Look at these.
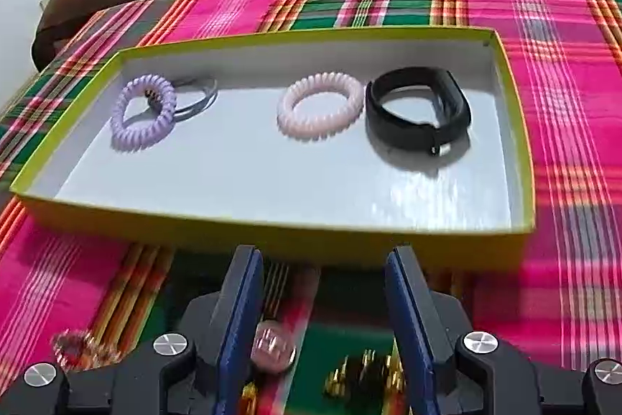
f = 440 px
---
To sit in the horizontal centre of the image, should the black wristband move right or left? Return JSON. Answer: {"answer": "left"}
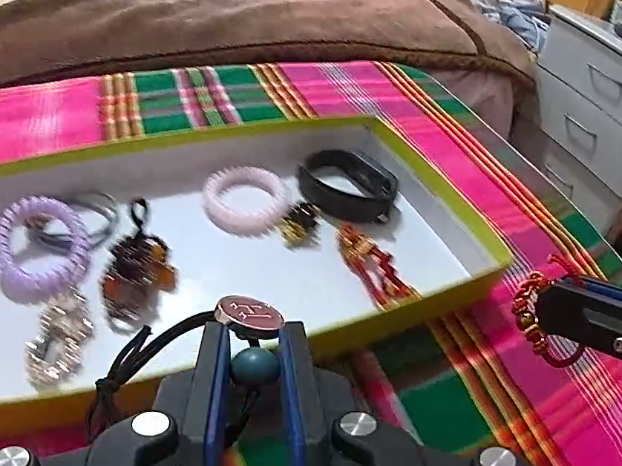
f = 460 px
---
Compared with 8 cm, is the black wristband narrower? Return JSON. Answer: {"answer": true}
